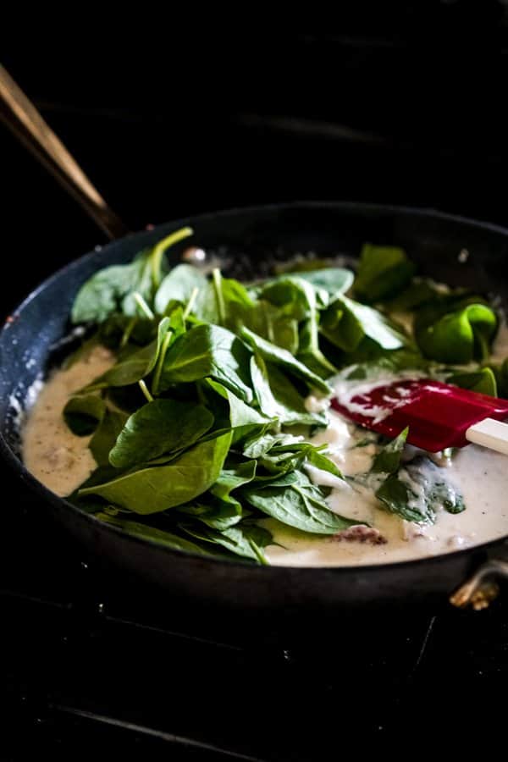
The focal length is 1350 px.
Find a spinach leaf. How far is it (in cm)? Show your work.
Pixel: (167, 479)
Endpoints: (80, 494), (226, 454)
Size in pixels = sqrt((226 - 80)**2 + (494 - 454)**2) = 151 px
Actual size ~ 6.9 cm
Depth = focal length * actual size / size in pixels = 1350 * 6.9 / 151 = 61.7 cm
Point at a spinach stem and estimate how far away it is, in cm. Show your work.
Pixel: (160, 362)
Endpoints: (152, 394), (168, 331)
Size in pixels = sqrt((168 - 152)**2 + (394 - 331)**2) = 65 px
Actual size ~ 3.2 cm
Depth = focal length * actual size / size in pixels = 1350 * 3.2 / 65 = 66.5 cm
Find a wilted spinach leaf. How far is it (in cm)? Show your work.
Pixel: (419, 493)
Endpoints: (378, 488), (462, 498)
Size in pixels = sqrt((462 - 378)**2 + (498 - 488)**2) = 85 px
Actual size ~ 4.0 cm
Depth = focal length * actual size / size in pixels = 1350 * 4.0 / 85 = 63.5 cm
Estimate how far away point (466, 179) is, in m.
0.90
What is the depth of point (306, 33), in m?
0.88
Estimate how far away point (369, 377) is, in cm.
72.4
